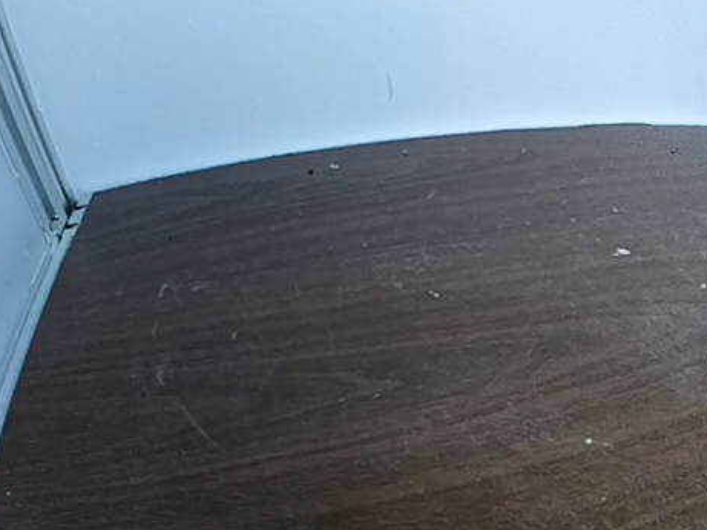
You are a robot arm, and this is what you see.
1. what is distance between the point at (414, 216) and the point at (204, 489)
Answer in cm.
Approximately 21.1 cm.
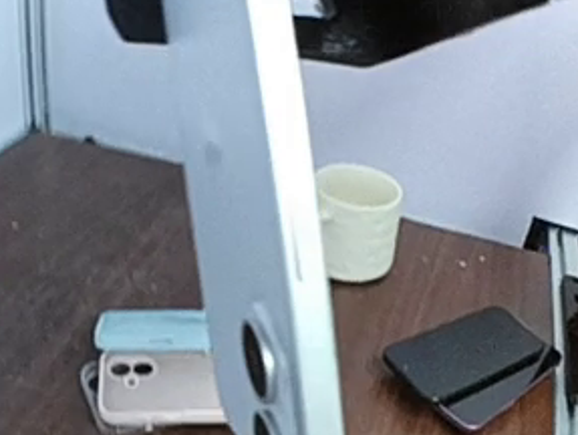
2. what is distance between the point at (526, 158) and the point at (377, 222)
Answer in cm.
Approximately 26.7 cm.
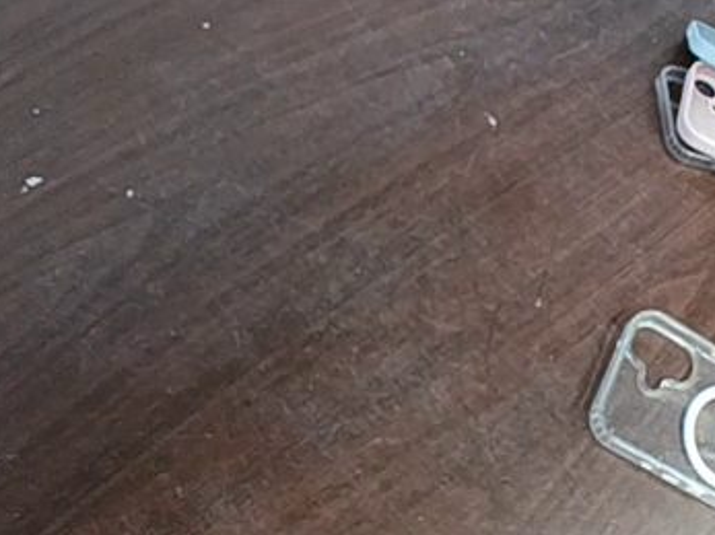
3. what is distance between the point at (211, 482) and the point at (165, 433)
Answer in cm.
Approximately 2.9 cm.
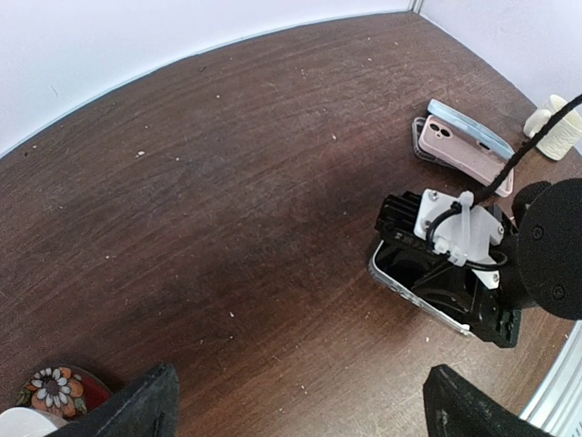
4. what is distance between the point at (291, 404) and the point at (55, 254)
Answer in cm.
Approximately 30.7 cm.
